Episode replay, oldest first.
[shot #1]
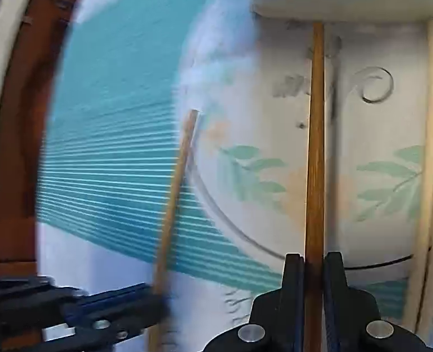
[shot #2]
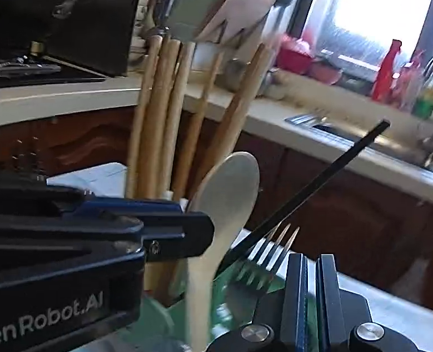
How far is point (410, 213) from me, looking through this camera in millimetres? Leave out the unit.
785
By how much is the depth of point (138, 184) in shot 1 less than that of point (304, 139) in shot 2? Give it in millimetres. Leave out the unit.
585
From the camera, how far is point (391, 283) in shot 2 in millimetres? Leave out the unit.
847
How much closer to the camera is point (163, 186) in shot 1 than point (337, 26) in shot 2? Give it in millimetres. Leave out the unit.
1514
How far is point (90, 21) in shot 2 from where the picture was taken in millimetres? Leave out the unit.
916
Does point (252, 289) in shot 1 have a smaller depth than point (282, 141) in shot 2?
yes
